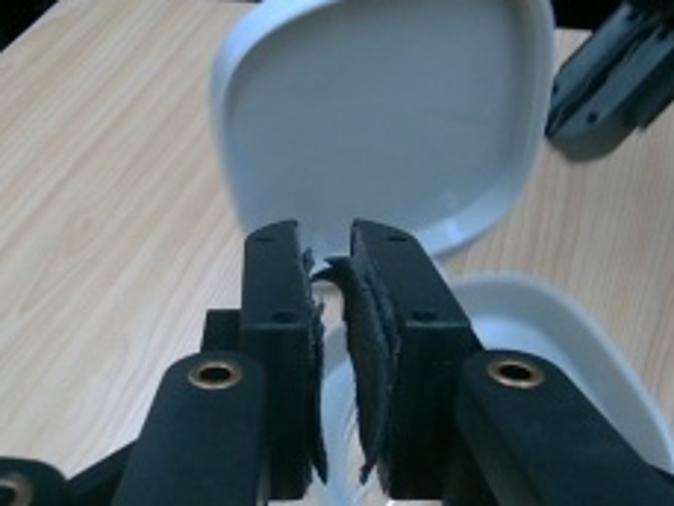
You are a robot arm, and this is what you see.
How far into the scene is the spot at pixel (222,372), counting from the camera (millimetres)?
76 mm

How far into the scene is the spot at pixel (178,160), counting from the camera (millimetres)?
374 mm

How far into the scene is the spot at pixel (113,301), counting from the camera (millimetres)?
307 mm

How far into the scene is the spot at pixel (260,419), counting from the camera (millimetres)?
67 mm

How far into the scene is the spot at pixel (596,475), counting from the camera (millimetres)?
61 mm

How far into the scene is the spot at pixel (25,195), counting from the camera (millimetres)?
365 mm

